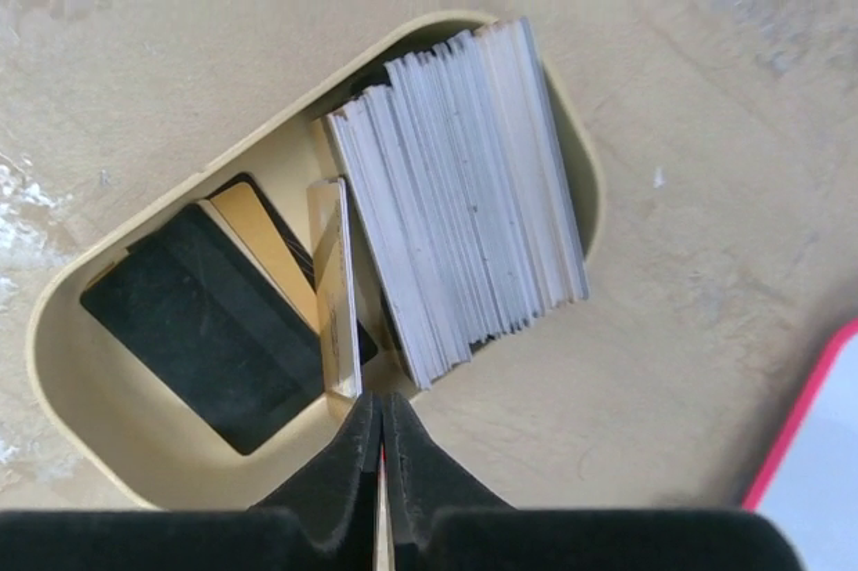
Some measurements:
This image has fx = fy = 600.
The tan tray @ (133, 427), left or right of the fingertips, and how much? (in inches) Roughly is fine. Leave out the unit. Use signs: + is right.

-4

